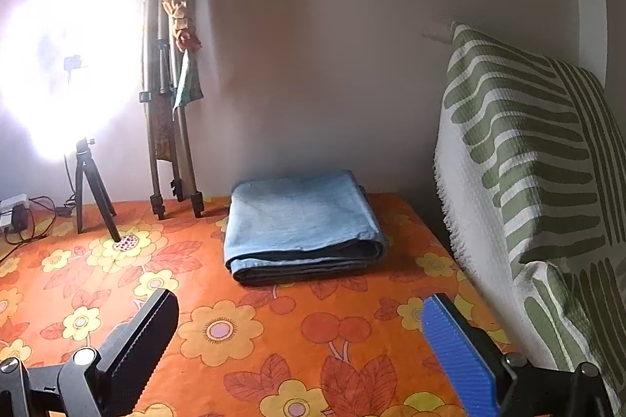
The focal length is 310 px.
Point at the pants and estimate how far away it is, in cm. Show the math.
Position in the image: (304, 228)
Endpoints: (225, 235), (377, 219)
Span in the image = √((377 - 225)² + (235 - 219)²) = 153 px
Real span ≈ 24.2 cm
Distance from the camera = focal length · real span / span in the image = 310 · 24.2 / 153 = 49.0 cm
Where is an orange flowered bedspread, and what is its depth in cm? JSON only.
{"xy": [296, 366], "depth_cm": 30.8}
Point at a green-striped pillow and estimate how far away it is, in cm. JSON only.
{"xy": [544, 153], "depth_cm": 38.3}
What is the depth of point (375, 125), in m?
0.624
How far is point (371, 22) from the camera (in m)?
0.519
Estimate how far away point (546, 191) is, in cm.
36.2
